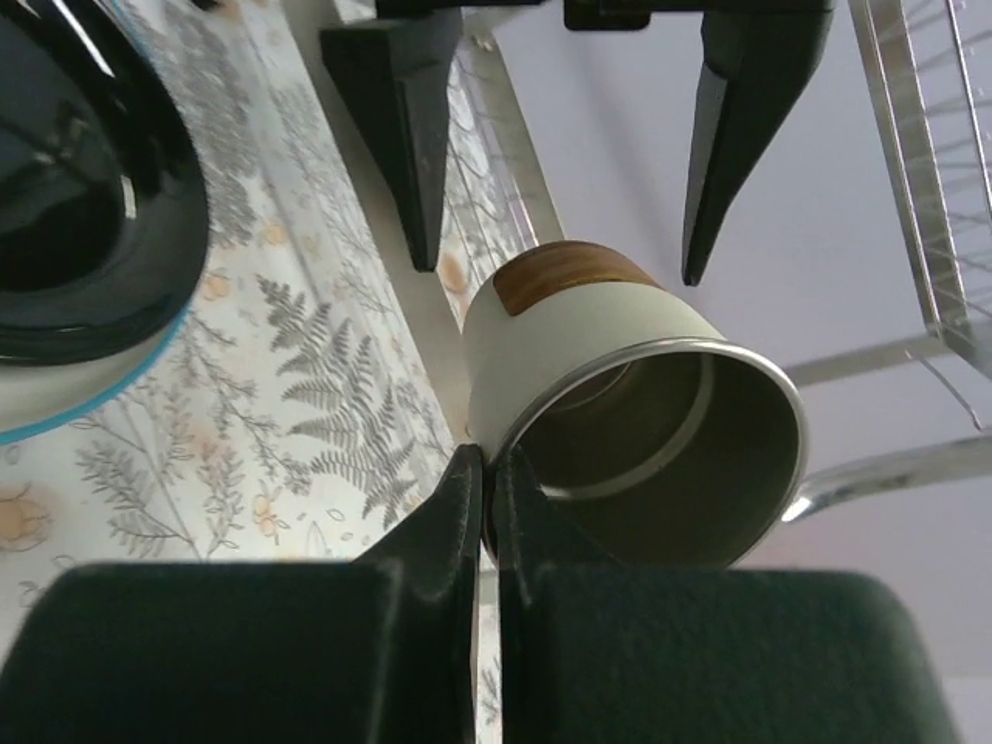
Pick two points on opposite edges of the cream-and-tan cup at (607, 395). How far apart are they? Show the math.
Physical size: about 10.2 cm
Edge pixels: (476, 297), (774, 520)
Size in pixels = sqrt((774 - 476)^2 + (520 - 297)^2) = 372 px
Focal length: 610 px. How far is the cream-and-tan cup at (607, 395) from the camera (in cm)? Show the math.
Depth = focal length * physical size / size in pixels = 610 * 10.2 / 372 = 16.7 cm
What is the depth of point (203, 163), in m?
0.299
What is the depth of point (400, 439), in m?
0.388
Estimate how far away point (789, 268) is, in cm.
61.8
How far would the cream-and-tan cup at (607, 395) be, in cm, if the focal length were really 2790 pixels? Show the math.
Depth = focal length * physical size / size in pixels = 2790 * 10.2 / 372 = 76.5 cm
